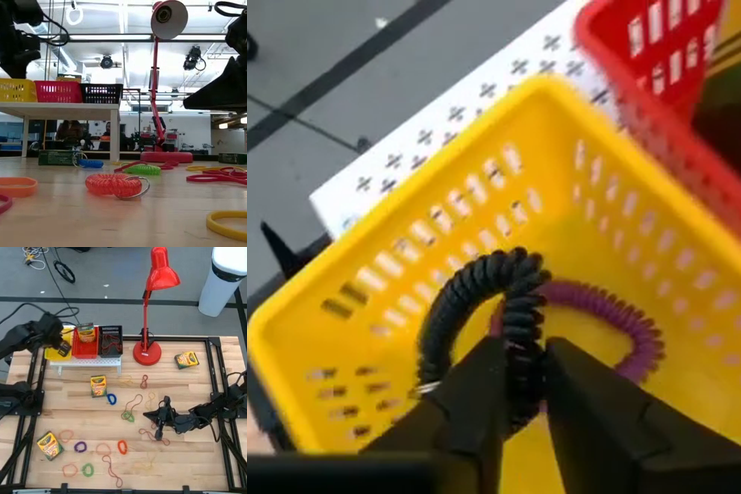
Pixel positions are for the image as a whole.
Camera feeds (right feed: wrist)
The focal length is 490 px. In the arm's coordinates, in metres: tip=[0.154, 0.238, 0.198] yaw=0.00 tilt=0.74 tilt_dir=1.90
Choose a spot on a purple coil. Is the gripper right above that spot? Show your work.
Purple coil: pixel (615, 321)
Where the gripper would land: (528, 362)
Gap right in the picture ≈ 0.018 m
Gap up in the picture ≈ 0.022 m
Picture right, in the arm's axes = (cos(yaw), sin(yaw)) = (cos(0.00), sin(0.00)) = (1.000, 0.000)
Picture up, in the arm's axes = (-sin(yaw), cos(yaw)) = (0.000, 1.000)
Move = gap right * picture right + gap up * picture up = 0.018 * (1.000, 0.000) + 0.022 * (0.000, 1.000) = (0.018, 0.022) m
Goal = tip + move = (0.154, 0.238) + (0.018, 0.022) = (0.172, 0.260) m
Distance to move = sqrt(0.018^2 + 0.022^2) = 0.028 m
Lined up (within 0.02 m)? 0.028 >= 0.02, so no
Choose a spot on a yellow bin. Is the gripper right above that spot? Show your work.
Yellow bin: pixel (335, 326)
Where the gripper would land: (528, 362)
Gap right in the picture ≈ -0.066 m
Gap up in the picture ≈ 0.018 m
Picture right, in the arm's axes = (cos(yaw), sin(yaw)) = (cos(0.00), sin(0.00)) = (1.000, 0.000)
Picture up, in the arm's axes = (-sin(yaw), cos(yaw)) = (0.000, 1.000)
Move = gap right * picture right + gap up * picture up = -0.066 * (1.000, 0.000) + 0.018 * (0.000, 1.000) = (-0.066, 0.018) m
Goal = tip + move = (0.154, 0.238) + (-0.066, 0.018) = (0.088, 0.256) m
Distance to move = sqrt((-0.066)^2 + 0.018^2) = 0.068 m
Lined up (within 0.02 m)? 0.068 >= 0.02, so no
